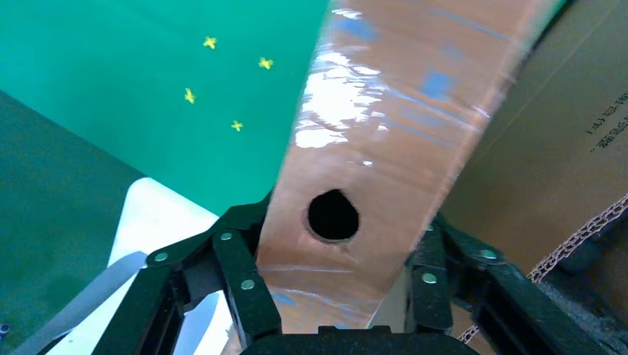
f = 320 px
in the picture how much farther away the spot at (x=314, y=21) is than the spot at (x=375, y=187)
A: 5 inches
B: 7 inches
B
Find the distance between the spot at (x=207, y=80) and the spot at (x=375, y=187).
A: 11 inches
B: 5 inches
A
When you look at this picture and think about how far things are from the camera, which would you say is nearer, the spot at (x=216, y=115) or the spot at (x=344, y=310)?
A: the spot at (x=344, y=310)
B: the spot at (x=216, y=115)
A
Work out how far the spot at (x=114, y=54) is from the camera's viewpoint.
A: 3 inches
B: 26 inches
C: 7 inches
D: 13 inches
D
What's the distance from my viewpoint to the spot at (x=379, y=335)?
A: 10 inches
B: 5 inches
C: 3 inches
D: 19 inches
C
